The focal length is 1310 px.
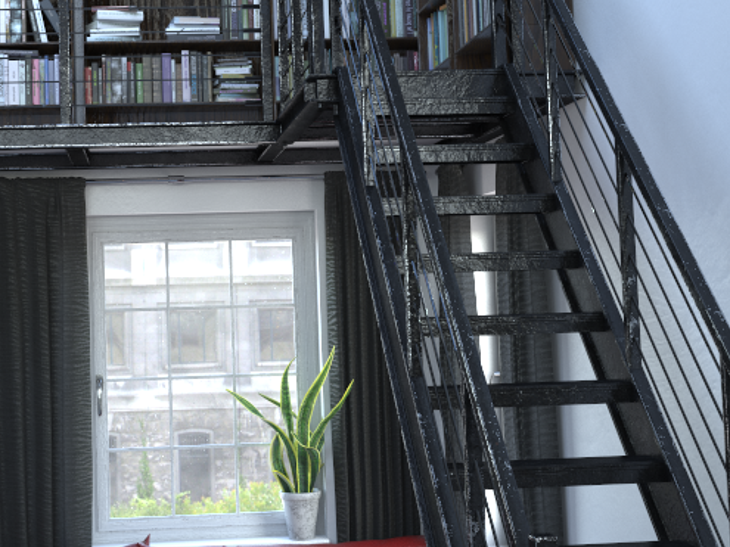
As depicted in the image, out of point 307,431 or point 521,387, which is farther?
point 307,431

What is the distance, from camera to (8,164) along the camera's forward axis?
242 inches

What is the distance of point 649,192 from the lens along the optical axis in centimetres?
322

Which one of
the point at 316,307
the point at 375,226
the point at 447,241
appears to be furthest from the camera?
the point at 316,307

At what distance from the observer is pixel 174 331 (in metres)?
6.47

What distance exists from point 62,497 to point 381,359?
165 centimetres

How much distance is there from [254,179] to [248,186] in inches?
3.4

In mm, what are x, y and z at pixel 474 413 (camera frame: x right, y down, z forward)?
(222, 288, 2753)

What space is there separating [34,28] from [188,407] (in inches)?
78.5

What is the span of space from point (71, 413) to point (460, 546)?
3.55 metres

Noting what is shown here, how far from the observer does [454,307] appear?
286 cm

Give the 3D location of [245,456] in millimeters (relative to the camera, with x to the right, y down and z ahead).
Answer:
(-595, 905, 6516)

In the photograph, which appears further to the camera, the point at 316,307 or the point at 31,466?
the point at 316,307

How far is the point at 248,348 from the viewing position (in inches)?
257

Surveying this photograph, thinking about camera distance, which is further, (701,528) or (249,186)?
(249,186)

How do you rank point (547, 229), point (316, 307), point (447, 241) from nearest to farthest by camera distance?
1. point (547, 229)
2. point (447, 241)
3. point (316, 307)

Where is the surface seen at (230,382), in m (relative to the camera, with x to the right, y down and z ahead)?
(-0.67, 0.54, 6.51)

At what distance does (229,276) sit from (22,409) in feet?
3.95

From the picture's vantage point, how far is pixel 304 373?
6.55 m

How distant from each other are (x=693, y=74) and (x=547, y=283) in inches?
59.0

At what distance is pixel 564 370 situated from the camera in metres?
4.88

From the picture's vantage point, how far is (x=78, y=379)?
6148mm

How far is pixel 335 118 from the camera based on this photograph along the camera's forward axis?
4394mm
